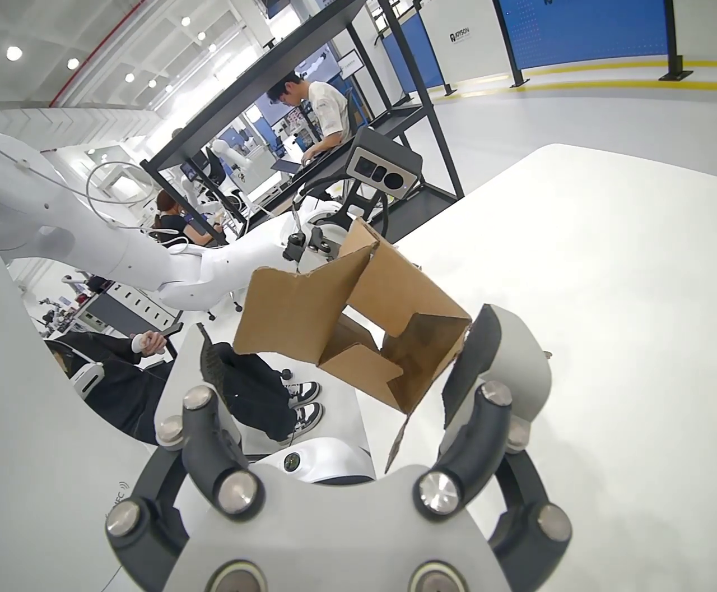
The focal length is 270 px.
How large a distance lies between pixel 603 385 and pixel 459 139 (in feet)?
8.579

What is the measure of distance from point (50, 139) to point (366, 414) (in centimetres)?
581.7

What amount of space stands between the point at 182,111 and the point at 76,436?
5891 millimetres

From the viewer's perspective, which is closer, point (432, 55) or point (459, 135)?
point (459, 135)

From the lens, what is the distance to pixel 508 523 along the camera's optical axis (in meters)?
0.064

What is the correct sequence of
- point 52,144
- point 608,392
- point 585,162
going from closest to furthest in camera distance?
1. point 608,392
2. point 585,162
3. point 52,144

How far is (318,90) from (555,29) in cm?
188.1

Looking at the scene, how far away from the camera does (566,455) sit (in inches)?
9.15

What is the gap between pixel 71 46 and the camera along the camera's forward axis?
3441mm

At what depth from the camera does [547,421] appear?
25.8cm

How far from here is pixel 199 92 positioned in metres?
4.413

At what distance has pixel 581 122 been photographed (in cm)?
150.7

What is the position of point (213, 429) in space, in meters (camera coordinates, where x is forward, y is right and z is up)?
(0.075, -0.036, -0.038)

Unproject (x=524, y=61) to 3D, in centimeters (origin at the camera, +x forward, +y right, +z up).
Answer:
(209.3, 155.2, 198.5)

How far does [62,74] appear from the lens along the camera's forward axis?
3667 millimetres

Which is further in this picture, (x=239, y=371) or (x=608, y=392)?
(x=239, y=371)

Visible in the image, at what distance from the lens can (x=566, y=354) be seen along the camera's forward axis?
28.7cm

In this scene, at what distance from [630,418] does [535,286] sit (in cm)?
18.8

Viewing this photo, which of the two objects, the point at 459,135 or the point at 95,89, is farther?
the point at 95,89

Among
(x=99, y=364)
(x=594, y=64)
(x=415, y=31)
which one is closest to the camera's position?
(x=99, y=364)

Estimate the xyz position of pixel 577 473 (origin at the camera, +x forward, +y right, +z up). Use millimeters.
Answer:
(219, 207, -157)

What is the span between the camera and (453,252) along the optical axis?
503mm

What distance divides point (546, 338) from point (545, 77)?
2927mm
